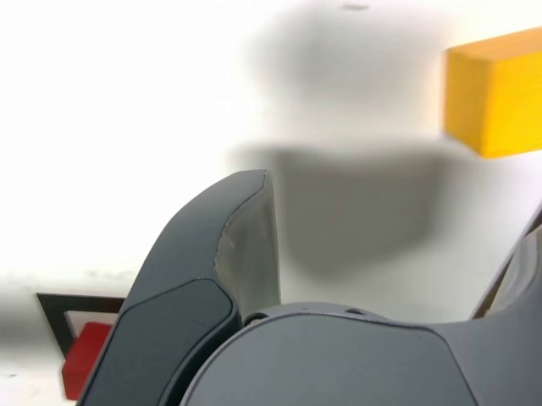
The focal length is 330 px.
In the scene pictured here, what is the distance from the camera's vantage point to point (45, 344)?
0.271 m

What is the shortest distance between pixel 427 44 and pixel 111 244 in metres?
0.211

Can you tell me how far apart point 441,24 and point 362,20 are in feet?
0.117

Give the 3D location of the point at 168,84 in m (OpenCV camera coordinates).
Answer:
(-0.049, -0.058, 0.160)

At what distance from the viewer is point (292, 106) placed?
0.166m

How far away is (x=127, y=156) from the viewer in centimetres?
18.1

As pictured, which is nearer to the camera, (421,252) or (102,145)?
(102,145)

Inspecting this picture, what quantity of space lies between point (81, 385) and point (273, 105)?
22.8cm

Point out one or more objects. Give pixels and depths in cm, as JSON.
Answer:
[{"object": "yellow cube", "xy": [496, 94], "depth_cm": 12.5}, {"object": "red cube", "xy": [85, 363], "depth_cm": 22.8}]

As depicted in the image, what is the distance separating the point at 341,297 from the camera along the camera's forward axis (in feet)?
0.790

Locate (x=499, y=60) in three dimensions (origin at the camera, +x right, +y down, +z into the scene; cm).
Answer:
(8.4, -5.2, 12.0)

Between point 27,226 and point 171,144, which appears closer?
point 171,144

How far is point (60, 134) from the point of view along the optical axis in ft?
0.572

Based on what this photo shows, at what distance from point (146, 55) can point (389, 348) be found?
0.156m

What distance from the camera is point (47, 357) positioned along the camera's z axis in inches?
11.04

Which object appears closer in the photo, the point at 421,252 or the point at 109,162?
the point at 109,162

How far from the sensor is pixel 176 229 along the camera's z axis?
0.296 ft

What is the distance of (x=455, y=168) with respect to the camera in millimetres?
185
